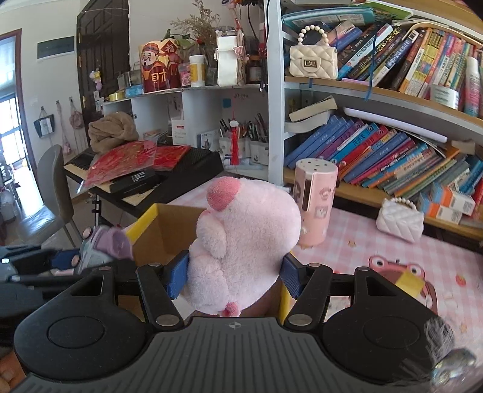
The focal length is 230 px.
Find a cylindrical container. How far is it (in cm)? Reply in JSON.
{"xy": [315, 202], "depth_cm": 38.9}
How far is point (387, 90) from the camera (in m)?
0.38
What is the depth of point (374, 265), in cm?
37.2
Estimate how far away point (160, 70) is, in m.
0.78
